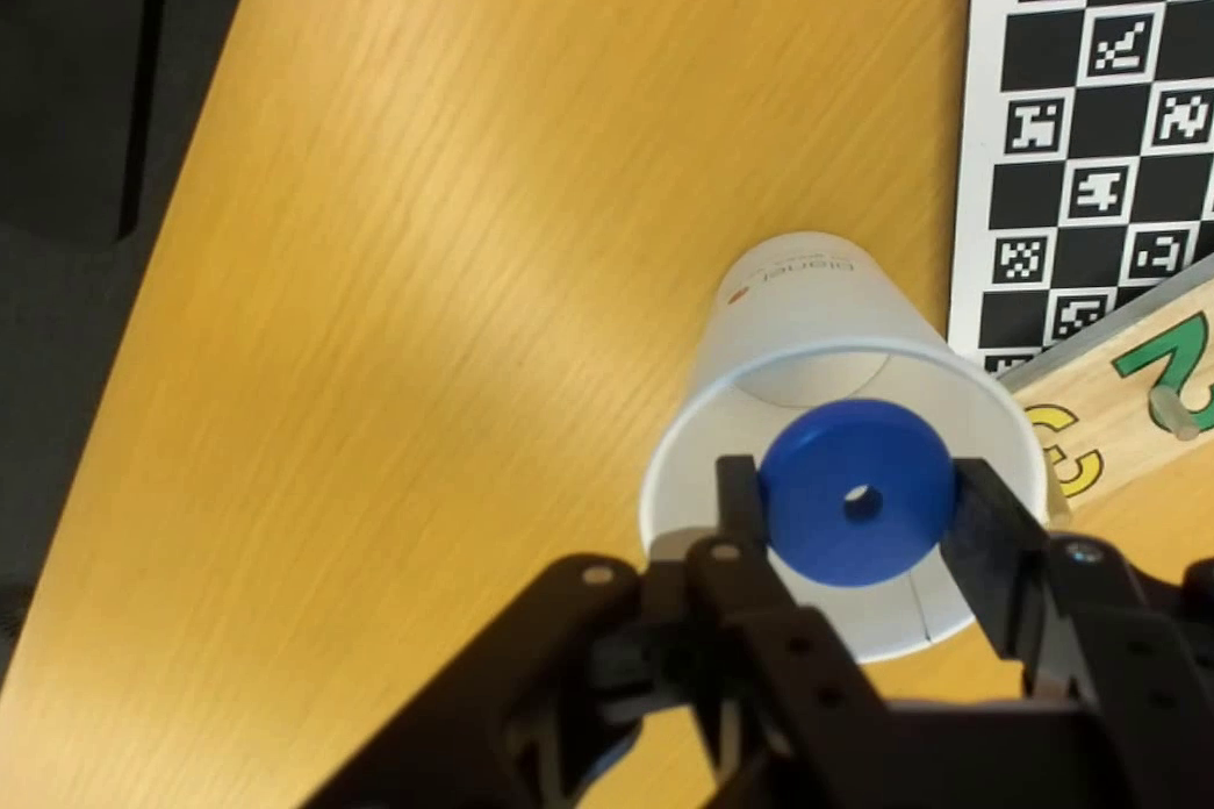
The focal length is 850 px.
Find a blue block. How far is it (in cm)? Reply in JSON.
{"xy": [855, 448], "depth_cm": 15.7}
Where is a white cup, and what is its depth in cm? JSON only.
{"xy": [795, 298], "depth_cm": 19.9}
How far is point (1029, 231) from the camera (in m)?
0.257
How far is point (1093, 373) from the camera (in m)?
0.263
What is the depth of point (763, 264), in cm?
24.6
